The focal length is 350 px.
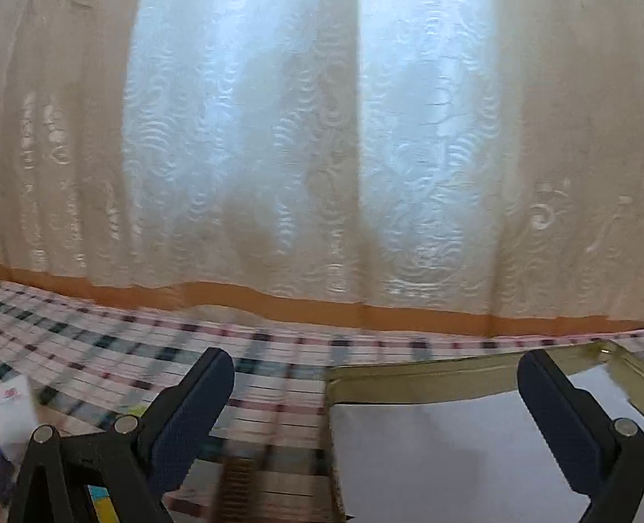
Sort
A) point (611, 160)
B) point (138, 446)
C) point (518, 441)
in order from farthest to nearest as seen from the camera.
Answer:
point (611, 160), point (518, 441), point (138, 446)

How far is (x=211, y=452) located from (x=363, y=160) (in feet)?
0.95

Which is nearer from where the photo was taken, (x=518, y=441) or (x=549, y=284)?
(x=518, y=441)

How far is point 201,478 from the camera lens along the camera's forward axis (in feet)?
0.60

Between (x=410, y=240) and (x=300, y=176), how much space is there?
0.425 ft

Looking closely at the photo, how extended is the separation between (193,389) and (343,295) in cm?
30.0

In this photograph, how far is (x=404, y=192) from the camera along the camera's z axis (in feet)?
1.09

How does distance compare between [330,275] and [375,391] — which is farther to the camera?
[330,275]

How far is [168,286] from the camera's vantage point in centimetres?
39.2

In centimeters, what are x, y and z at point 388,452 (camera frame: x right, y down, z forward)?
(4.0, 12.8, 20.3)

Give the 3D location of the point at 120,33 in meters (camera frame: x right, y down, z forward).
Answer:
(-0.243, -0.251, 0.280)

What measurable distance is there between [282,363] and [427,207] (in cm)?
21.0

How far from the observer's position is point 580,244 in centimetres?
32.3

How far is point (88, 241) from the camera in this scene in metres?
0.38

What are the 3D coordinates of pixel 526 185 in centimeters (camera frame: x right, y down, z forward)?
(22.0, -8.3, 32.1)

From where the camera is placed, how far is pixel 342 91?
0.29 m

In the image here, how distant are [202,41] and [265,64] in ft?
0.30

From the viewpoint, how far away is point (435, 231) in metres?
0.34

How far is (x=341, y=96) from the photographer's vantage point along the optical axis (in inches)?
11.56

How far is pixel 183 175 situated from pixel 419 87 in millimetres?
267

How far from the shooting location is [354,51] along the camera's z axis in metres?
0.28

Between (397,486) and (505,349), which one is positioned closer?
(397,486)

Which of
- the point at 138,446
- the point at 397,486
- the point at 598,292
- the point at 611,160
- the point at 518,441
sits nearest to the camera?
the point at 138,446
